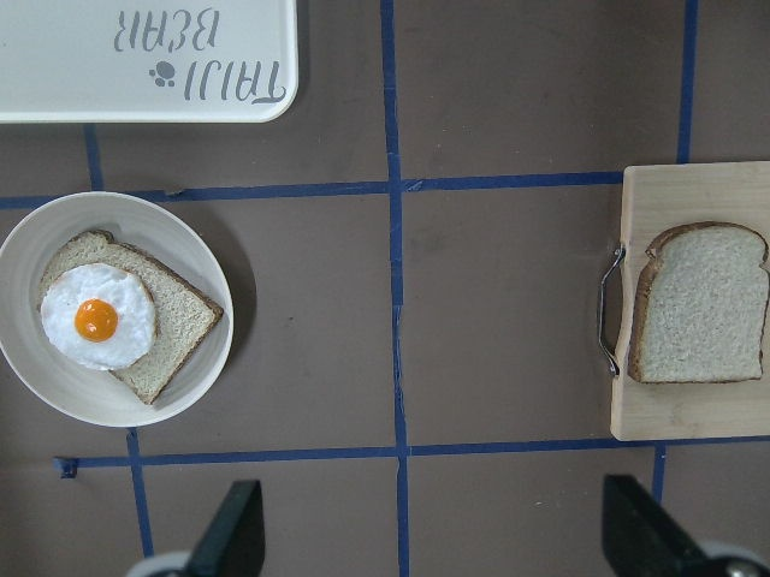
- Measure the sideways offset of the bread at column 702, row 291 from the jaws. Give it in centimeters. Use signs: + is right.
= +24.4
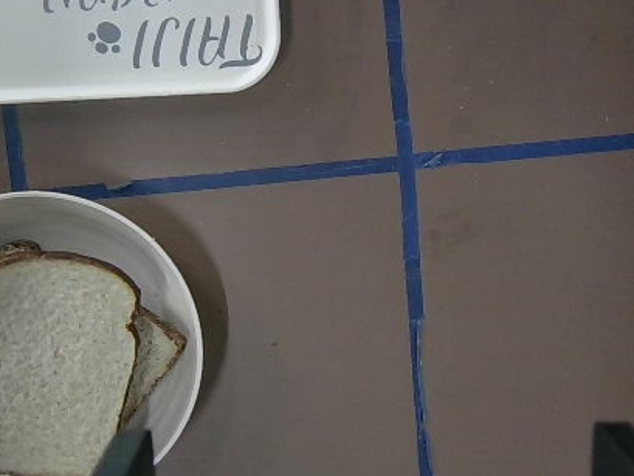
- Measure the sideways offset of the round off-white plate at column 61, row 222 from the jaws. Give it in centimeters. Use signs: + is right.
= -17.2
